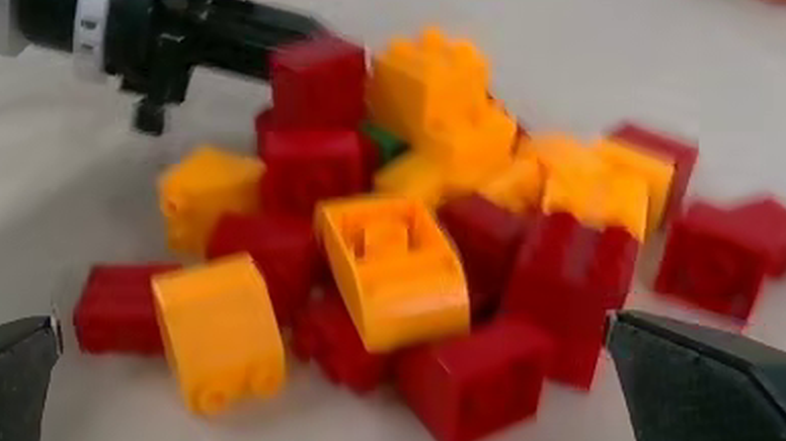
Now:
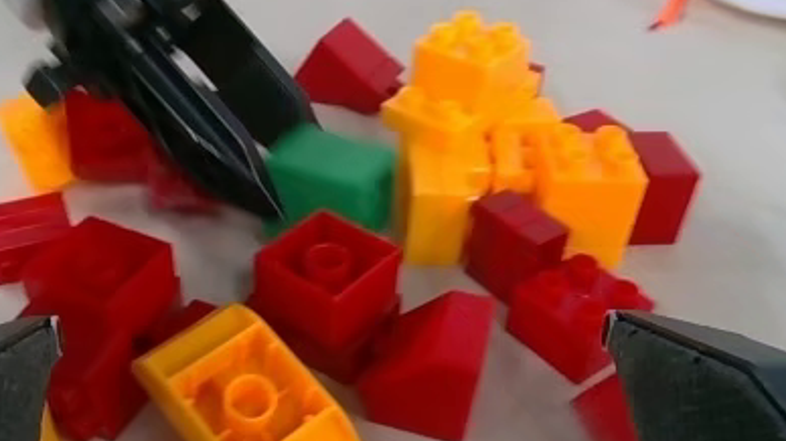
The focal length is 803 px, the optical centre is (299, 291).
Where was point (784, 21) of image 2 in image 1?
out of view
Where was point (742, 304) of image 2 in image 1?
out of view
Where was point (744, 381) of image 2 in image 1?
on the gripper
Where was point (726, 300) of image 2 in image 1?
out of view
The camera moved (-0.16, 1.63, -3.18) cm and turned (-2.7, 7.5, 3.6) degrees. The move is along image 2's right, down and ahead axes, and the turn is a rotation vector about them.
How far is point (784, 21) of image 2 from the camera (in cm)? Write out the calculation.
Same point in image 1: out of view, so can't triangulate
Depth ≈ 45.1 cm
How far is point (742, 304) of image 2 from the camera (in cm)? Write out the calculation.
Same point in image 1: out of view, so can't triangulate
Depth ≈ 26.7 cm
